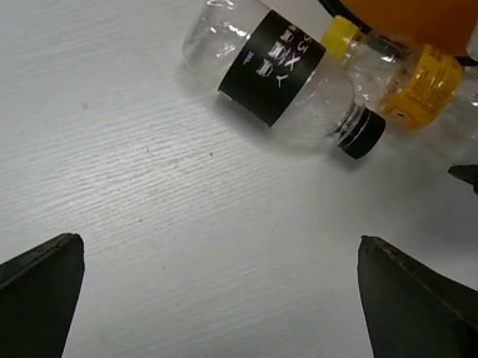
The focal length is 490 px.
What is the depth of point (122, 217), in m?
0.322
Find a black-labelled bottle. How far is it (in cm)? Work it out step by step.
Position in the image: (247, 54)
Edge pixels: (197, 21), (376, 140)
Size in the image = √((376 - 197)² + (140 - 21)²) = 215 px
Physical size ≈ 13.7 cm
Depth = focal length · physical size / size in the image = 490 · 13.7 / 215 = 31.2 cm
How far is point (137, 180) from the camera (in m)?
0.327
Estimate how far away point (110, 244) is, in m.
0.319
